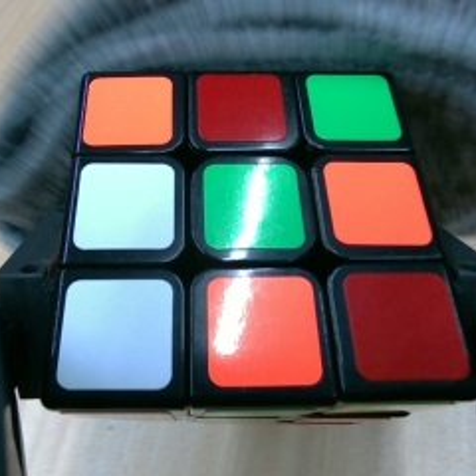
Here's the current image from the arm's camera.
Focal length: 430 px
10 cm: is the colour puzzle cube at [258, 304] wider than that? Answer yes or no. No.
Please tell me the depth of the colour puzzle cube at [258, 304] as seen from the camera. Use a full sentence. The range from the camera to the colour puzzle cube at [258, 304] is 7.0 cm.
